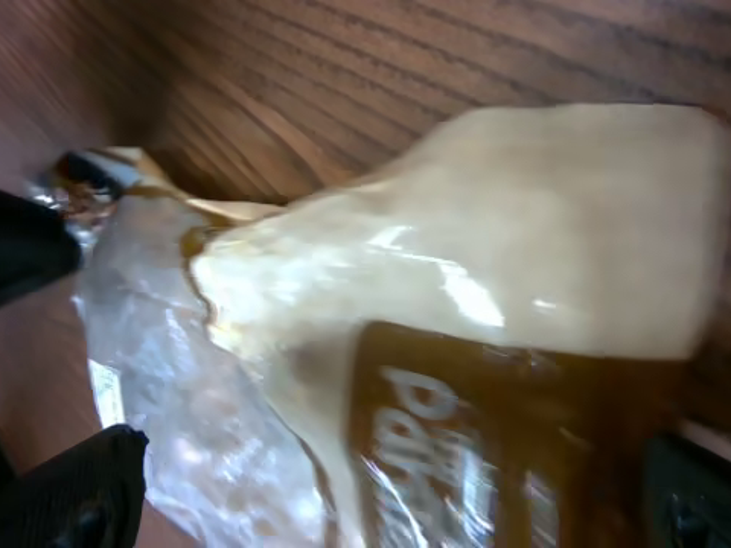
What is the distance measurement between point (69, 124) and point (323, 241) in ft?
0.57

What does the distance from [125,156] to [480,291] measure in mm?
143

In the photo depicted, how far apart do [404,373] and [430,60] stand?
7.6cm

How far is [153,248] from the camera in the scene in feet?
0.52

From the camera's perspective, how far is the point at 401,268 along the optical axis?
0.373ft

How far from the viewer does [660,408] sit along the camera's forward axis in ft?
0.33

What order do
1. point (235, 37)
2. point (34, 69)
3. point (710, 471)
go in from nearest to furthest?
point (710, 471), point (235, 37), point (34, 69)

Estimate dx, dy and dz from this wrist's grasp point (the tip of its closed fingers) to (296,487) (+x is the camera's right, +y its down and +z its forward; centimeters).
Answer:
(-2.7, 2.6, 4.7)

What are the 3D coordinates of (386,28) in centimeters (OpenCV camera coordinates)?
(0.5, -6.2, 12.3)

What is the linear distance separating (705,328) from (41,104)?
281 millimetres

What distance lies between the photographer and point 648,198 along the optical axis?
0.09 meters

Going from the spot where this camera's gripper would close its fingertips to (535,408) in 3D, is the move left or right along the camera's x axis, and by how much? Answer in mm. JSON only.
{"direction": "right", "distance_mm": 28}

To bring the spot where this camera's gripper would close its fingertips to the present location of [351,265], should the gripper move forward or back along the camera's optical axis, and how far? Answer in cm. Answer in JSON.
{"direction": "forward", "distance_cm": 2.5}

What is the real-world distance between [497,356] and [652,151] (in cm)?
5.2

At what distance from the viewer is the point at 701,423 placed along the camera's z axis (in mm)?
97

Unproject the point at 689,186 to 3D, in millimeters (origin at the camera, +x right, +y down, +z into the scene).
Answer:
(62, -17, 89)

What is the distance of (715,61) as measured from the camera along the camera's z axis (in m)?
0.08

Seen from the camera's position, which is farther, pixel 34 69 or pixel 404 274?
pixel 34 69

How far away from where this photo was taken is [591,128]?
9.8 cm

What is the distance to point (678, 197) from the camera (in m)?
0.09

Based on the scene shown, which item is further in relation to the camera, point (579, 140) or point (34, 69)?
point (34, 69)

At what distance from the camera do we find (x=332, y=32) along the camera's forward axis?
134mm

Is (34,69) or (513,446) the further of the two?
(34,69)

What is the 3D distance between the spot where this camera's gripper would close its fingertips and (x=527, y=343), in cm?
3.4

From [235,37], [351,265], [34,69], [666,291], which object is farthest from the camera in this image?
[34,69]

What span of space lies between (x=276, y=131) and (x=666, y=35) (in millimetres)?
107

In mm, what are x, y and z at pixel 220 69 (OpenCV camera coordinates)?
(-47, -67, 164)
